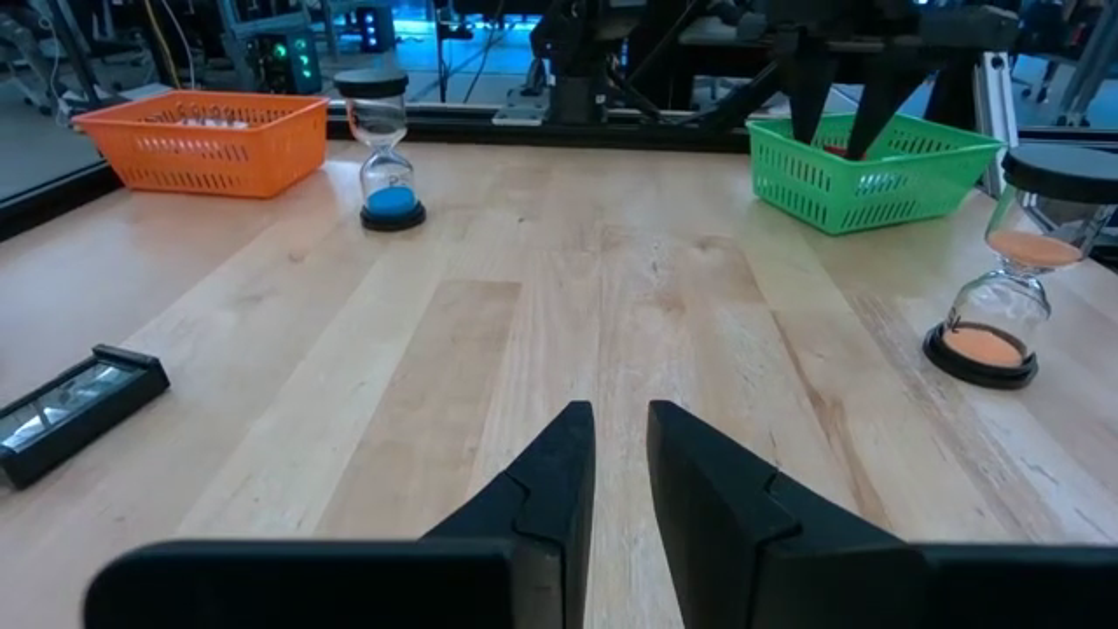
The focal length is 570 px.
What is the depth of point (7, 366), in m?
0.26
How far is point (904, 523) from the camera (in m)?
0.19
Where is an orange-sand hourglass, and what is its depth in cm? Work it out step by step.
Pixel: (1054, 210)
Edge pixels: (972, 382), (1076, 147)
Size in pixels = √((1076 - 972)² + (382 - 147)²) = 257 px
Real size ≈ 10.5 cm
Distance from the camera = focal length · real size / size in pixels = 570 · 10.5 / 257 = 23.3 cm
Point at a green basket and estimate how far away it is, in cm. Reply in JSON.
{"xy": [905, 184], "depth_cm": 38.6}
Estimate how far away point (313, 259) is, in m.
0.35
